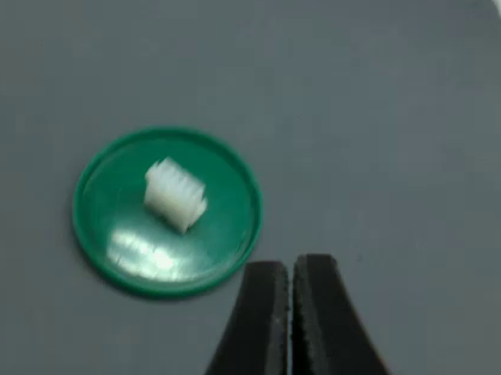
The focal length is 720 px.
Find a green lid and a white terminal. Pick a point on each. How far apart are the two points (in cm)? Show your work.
Green lid: at (128, 243), depth ≈ 32.8 cm
White terminal: at (176, 198), depth ≈ 32.6 cm
Difference across the image ≈ 2.9 cm
Depth difference = 32.8 − 32.6 = 0.2 cm
Total distance = √(difference across the image² + depth difference²) = √(2.9² + 0.2²) = 2.9 cm
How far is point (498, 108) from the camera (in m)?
0.42
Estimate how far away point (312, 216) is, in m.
0.35
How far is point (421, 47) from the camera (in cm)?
44.2
